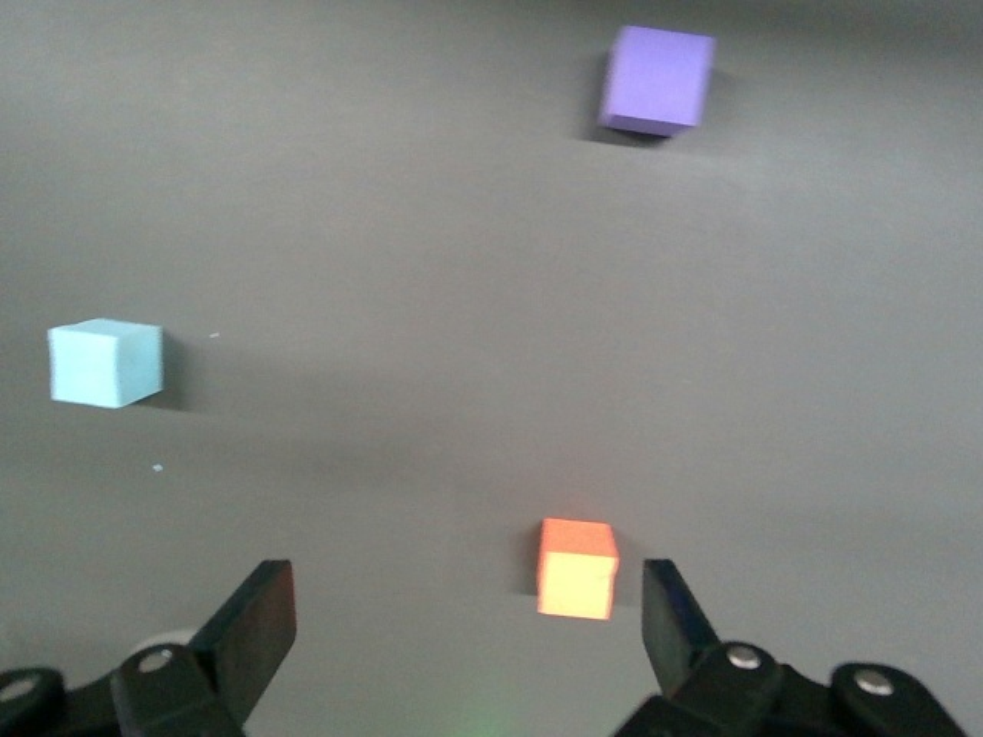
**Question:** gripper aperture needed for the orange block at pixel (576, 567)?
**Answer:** 7.0 cm

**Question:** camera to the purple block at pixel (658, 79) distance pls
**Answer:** 42.6 cm

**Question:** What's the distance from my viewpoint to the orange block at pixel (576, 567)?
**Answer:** 52.1 cm

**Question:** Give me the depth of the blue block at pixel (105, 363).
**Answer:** 49.3 cm

